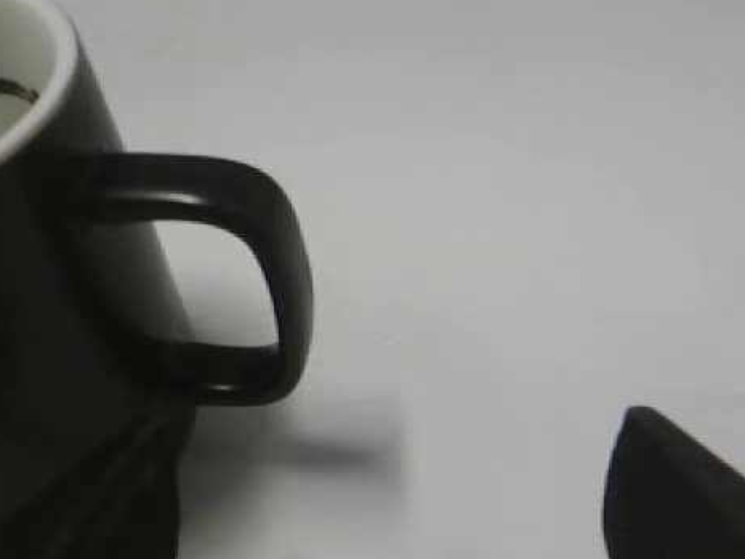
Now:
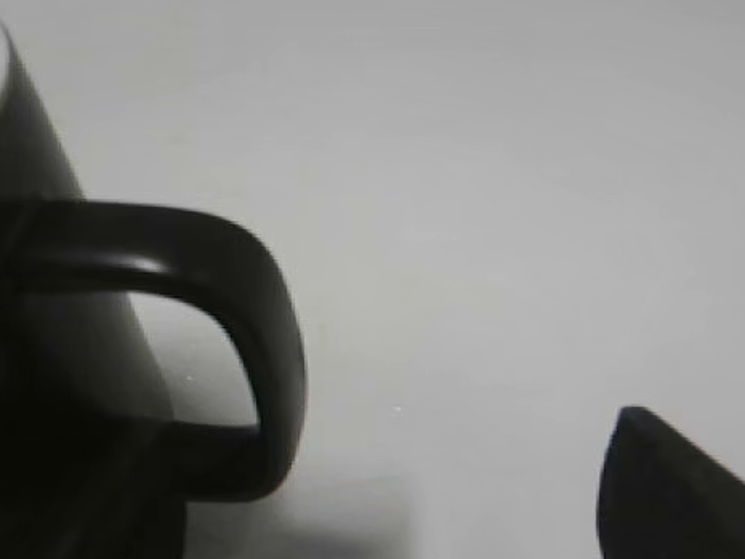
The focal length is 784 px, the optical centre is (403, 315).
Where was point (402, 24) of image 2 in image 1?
[386, 13]
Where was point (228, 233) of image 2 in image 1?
[252, 177]
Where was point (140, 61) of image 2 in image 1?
[147, 49]
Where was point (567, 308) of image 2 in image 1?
[534, 258]
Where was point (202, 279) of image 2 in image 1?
[235, 212]
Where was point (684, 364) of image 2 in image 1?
[634, 303]
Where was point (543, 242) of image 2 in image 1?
[514, 203]
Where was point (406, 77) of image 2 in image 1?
[390, 61]
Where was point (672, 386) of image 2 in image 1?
[622, 321]
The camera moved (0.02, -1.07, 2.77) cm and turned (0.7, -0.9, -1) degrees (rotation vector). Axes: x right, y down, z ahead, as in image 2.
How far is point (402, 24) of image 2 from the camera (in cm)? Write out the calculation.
Same point in image 1: (386, 13)
Lens distortion: small
Without the rotation = (386, 13) rotated by (-0.7, 0.9, 1) degrees = (404, 24)
Shift in x = 404 − 402 = 2 px, too small to triangulate
Depth by eye ≈ 28.4 cm
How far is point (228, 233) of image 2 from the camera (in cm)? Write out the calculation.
Same point in image 1: (252, 177)
Lens distortion: small
Without the rotation = (252, 177) rotated by (-0.7, 0.9, 1) degrees = (267, 185)
Shift in y = 185 − 233 = -48 px
Pixels from centre = 185 − 315 = -130 px
Depth = (focal length × move down − pixels from centre × move ahead) / shift = (784 × (-1.07) − (-130) × 2.77) / (-48) = (-838.88 − (-360.1)) / (-48) = -478.78 / (-48) = 10.0 cm
